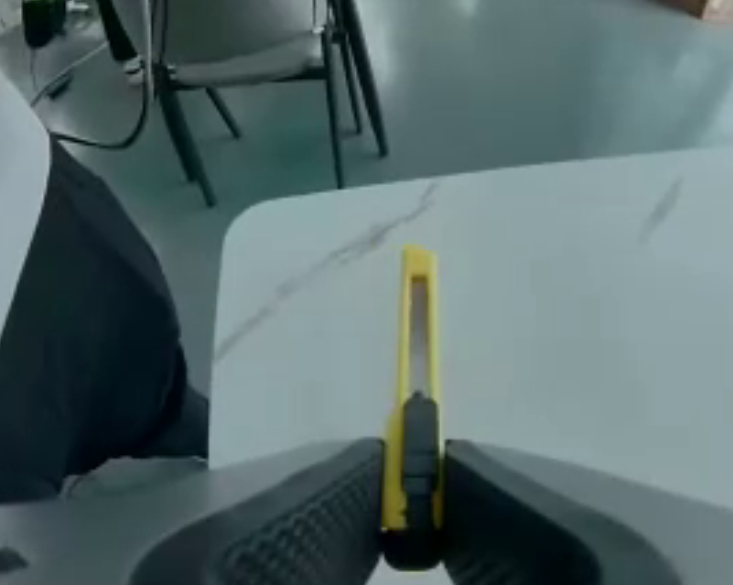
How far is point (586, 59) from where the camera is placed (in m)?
1.572

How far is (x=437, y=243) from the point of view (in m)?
0.203

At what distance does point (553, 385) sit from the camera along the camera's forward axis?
16.1cm

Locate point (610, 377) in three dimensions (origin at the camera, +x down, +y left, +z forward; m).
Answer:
(0.039, -0.103, 0.158)

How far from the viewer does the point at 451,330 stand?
0.178 meters

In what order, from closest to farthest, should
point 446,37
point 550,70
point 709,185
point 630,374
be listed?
point 630,374
point 709,185
point 550,70
point 446,37

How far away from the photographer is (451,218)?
21.0 centimetres

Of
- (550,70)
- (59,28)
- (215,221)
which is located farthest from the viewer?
(59,28)

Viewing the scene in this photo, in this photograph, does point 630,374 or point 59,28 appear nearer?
point 630,374

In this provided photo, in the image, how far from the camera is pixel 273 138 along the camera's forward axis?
1436mm

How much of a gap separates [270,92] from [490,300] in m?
1.696

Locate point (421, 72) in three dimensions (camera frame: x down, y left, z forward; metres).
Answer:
(-0.941, -0.221, 1.605)

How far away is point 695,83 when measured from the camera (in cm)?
142.5

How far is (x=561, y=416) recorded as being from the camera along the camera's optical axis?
154mm

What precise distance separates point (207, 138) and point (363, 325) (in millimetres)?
1558

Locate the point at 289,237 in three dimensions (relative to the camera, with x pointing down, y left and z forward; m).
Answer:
(-0.028, 0.040, 0.215)

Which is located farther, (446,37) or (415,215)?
(446,37)

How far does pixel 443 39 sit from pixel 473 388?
2.048 m

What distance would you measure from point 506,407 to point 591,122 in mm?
1593

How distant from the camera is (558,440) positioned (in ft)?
0.490

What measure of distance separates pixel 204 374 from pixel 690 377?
1.064 m

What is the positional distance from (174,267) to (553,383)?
124.9 cm

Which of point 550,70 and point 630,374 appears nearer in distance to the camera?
point 630,374
